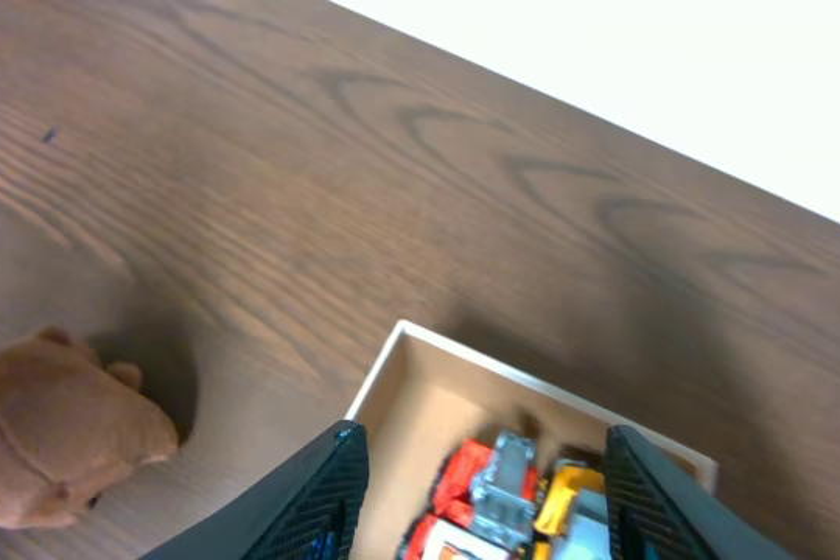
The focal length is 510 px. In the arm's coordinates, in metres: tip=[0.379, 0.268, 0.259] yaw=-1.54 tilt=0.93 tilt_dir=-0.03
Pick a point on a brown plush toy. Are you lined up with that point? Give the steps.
Brown plush toy: pixel (77, 428)
Spot straight below the gripper: (451, 521)
Error right in the picture ≈ -0.201 m
Error up in the picture ≈ 0.040 m
Picture right, in the arm's axes = (cos(yaw), sin(yaw)) = (cos(-1.54), sin(-1.54)) = (0.031, -1.000)
Picture up, in the arm's axes = (-sin(yaw), cos(yaw)) = (1.000, 0.031)
Move = error right × picture right + error up × picture up = -0.201 × (0.031, -1.000) + 0.040 × (1.000, 0.031) = (0.034, 0.202) m
Target = tip + move = (0.379, 0.268) + (0.034, 0.202) = (0.413, 0.470) m
Distance to move = √(0.034² + 0.202²) = 0.205 m
Lined up (within 0.02 m)? 0.205 ≥ 0.02, so no
